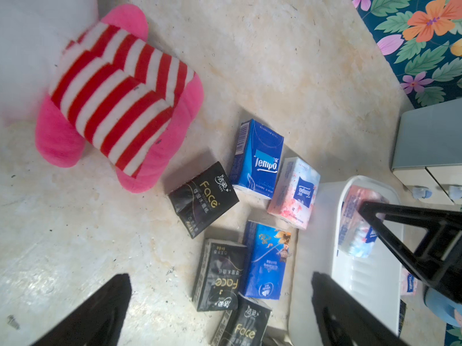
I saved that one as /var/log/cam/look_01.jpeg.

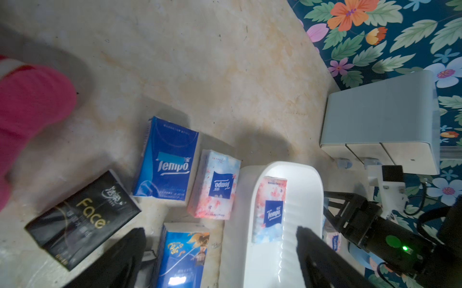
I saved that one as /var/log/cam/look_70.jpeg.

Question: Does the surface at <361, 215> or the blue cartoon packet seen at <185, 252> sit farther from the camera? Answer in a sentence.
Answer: Between the surface at <361, 215> and the blue cartoon packet seen at <185, 252>, the greater distance from the camera belongs to the surface at <361, 215>.

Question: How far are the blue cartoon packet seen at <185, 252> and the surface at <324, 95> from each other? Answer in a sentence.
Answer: The real-world distance between the blue cartoon packet seen at <185, 252> and the surface at <324, 95> is approximately 446 mm.

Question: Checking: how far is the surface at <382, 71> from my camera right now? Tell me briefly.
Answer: The surface at <382, 71> is at a depth of 418 mm.

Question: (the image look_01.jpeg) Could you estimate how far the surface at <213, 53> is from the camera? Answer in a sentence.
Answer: Judging by eye, the surface at <213, 53> is 227 mm from the camera.

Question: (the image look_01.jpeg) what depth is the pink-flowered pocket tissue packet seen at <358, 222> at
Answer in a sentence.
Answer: The range from the camera to the pink-flowered pocket tissue packet seen at <358, 222> is 240 mm.

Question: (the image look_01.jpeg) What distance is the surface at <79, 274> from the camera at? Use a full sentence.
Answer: The camera's distance to the surface at <79, 274> comes out to 157 mm.

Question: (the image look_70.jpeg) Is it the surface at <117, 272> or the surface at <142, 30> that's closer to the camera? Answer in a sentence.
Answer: The nearer to the camera, of the surface at <117, 272> and the surface at <142, 30>, is the surface at <117, 272>.

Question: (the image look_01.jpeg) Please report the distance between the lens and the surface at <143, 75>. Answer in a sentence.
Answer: Measured from the camera, the surface at <143, 75> is 118 mm away.

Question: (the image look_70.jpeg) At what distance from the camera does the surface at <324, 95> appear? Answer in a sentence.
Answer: Seen from the camera, the surface at <324, 95> lies at a depth of 414 mm.

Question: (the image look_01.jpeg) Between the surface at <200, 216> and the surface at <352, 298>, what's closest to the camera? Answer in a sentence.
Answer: Looking at the surface at <200, 216> and the surface at <352, 298>, the camera sits closer to the surface at <352, 298>.

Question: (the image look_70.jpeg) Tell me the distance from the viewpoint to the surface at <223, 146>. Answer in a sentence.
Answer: The surface at <223, 146> appears at a camera distance of 235 mm.

